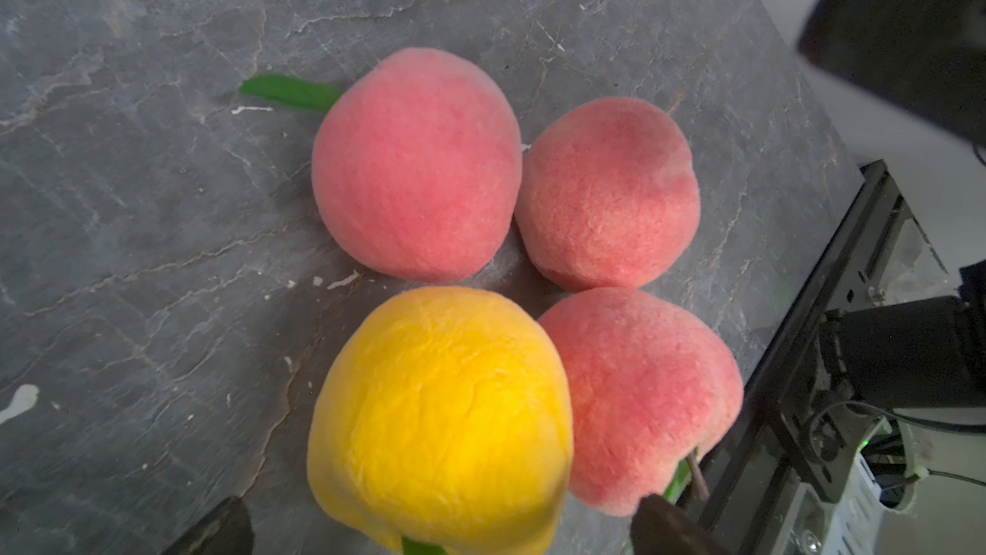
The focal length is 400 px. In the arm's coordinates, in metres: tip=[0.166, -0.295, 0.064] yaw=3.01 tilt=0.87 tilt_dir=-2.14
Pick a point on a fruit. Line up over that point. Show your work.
Fruit: pixel (441, 424)
Spot straight below the gripper: (440, 512)
Gap right in the picture ≈ -0.007 m
Gap up in the picture ≈ 0.019 m
Picture right, in the arm's axes = (cos(yaw), sin(yaw)) = (cos(3.01), sin(3.01)) = (-0.991, 0.131)
Picture up, in the arm's axes = (-sin(yaw), cos(yaw)) = (-0.131, -0.991)
Move = gap right × picture right + gap up × picture up = -0.007 × (-0.991, 0.131) + 0.019 × (-0.131, -0.991) = (0.004, -0.020) m
Target = tip + move = (0.166, -0.295) + (0.004, -0.020) = (0.170, -0.315) m
Distance to move = √(0.004² + (-0.020)²) = 0.02040 m
Lined up before the move (within 0.02 m)? 0.02040 ≥ 0.02, so no
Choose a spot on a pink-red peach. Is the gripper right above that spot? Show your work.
Pink-red peach: pixel (417, 158)
Spot straight below the gripper: (440, 512)
Gap right in the picture ≈ -0.009 m
Gap up in the picture ≈ 0.085 m
Picture right, in the arm's axes = (cos(yaw), sin(yaw)) = (cos(3.01), sin(3.01)) = (-0.991, 0.131)
Picture up, in the arm's axes = (-sin(yaw), cos(yaw)) = (-0.131, -0.991)
Move = gap right × picture right + gap up × picture up = -0.009 × (-0.991, 0.131) + 0.085 × (-0.131, -0.991) = (-0.002, -0.085) m
Target = tip + move = (0.166, -0.295) + (-0.002, -0.085) = (0.164, -0.380) m
Distance to move = √((-0.002)² + (-0.085)²) = 0.085 m
Lined up (within 0.02 m)? 0.085 ≥ 0.02, so no
